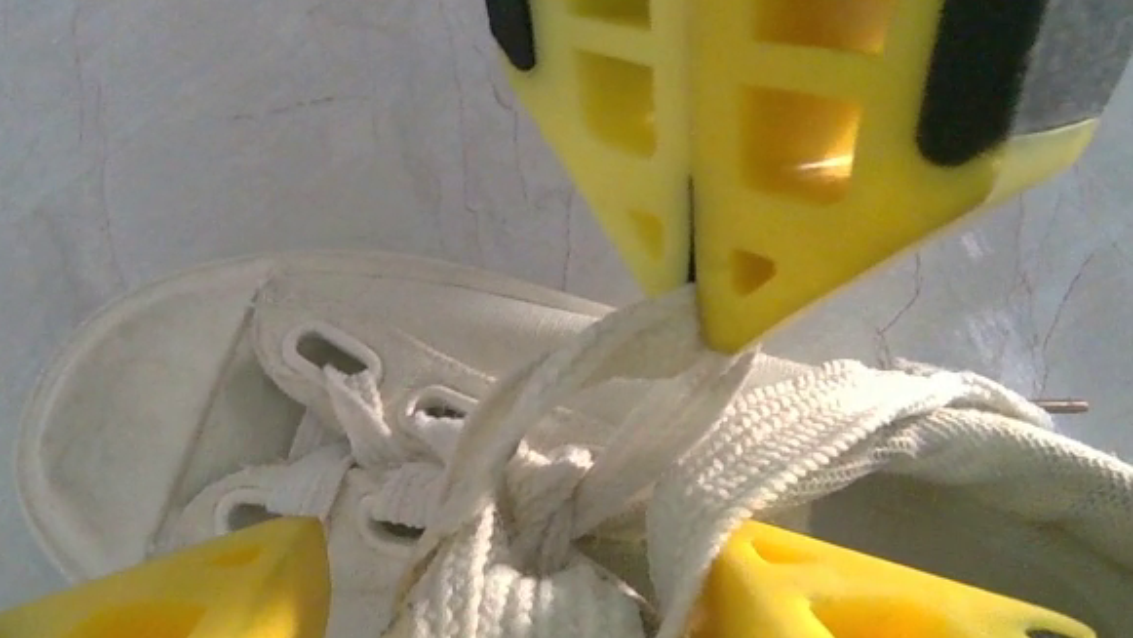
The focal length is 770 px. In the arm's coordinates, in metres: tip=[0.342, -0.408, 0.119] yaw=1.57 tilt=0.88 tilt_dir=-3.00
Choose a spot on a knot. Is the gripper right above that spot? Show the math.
Knot: at (558, 492)
Going straight down, the gripper lands at: (504, 559)
Error right in the picture ≈ 0.007 m
Error up in the picture ≈ 0.008 m
Picture right, in the arm's axes = (cos(yaw), sin(yaw)) = (cos(1.57), sin(1.57)) = (0.001, 1.000)
Picture up, in the arm's axes = (-sin(yaw), cos(yaw)) = (-1.000, 0.001)
Move = error right * picture right + error up * picture up = 0.007 * (0.001, 1.000) + 0.008 * (-1.000, 0.001) = (-0.008, 0.007) m
Target = tip + move = (0.342, -0.408) + (-0.008, 0.007) = (0.334, -0.401) m
Distance to move = sqrt((-0.008)^2 + 0.007^2) = 0.011 m
Lined up (within 0.02 m)? 0.011 < 0.02, so yes
